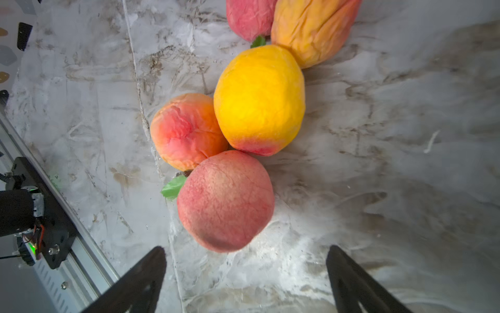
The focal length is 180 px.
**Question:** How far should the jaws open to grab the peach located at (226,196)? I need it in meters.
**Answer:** 0.066 m

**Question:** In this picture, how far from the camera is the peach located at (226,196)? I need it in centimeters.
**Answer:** 10.8 cm

